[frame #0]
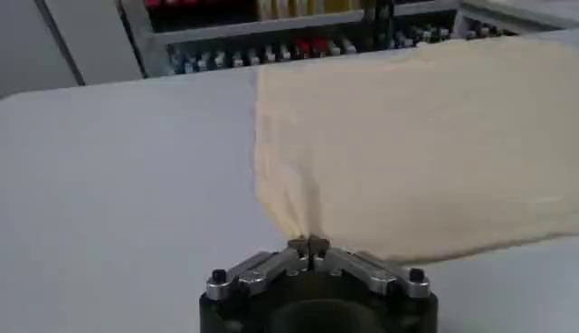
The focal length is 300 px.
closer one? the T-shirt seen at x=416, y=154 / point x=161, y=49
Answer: The T-shirt seen at x=416, y=154, I think.
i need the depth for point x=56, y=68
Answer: Depth: 1.75 m.
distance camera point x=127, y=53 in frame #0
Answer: I'd say 1.76 m.
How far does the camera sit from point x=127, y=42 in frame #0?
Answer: It's roughly 1.73 m from the lens.
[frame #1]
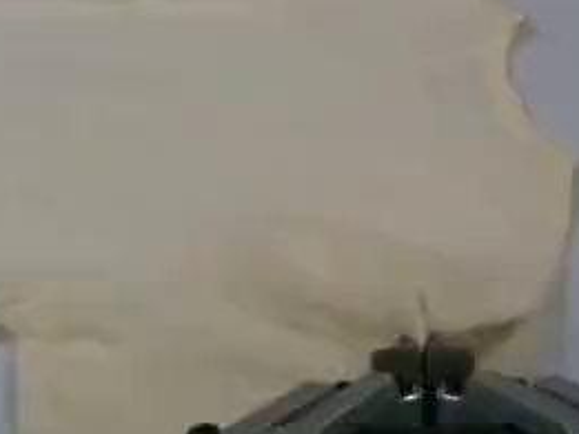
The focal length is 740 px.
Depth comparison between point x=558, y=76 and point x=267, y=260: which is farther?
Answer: Point x=558, y=76, it's more distant.
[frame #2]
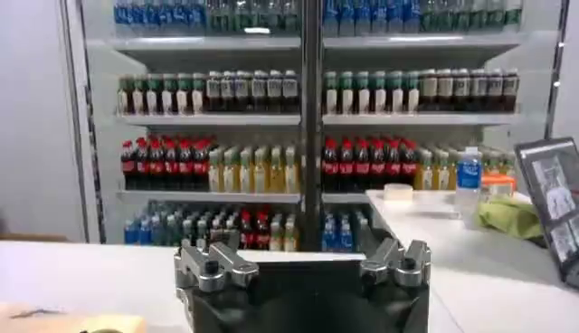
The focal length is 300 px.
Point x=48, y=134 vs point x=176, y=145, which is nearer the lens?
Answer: Point x=176, y=145 is nearer the lens.
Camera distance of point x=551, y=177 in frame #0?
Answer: I'd estimate 0.28 m.
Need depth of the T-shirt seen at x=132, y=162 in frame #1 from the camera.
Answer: Its depth is about 0.40 m.
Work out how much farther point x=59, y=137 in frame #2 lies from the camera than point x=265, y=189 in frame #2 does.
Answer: Just about 0.65 m.
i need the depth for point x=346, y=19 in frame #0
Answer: About 1.22 m from the camera.
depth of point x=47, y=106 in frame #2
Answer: It's roughly 2.02 m from the lens.
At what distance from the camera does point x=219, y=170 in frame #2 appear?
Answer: The depth is 1.40 m.
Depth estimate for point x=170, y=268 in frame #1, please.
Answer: About 0.32 m.
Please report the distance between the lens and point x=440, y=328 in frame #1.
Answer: That's 0.27 m.
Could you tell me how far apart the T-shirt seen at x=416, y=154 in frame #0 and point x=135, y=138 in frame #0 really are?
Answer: 0.35 m
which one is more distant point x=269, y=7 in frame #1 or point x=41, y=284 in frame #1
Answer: That would be point x=269, y=7 in frame #1.
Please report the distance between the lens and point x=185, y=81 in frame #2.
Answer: The depth is 1.39 m.
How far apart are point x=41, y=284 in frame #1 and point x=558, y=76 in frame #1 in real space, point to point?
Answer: Straight line: 0.32 m.
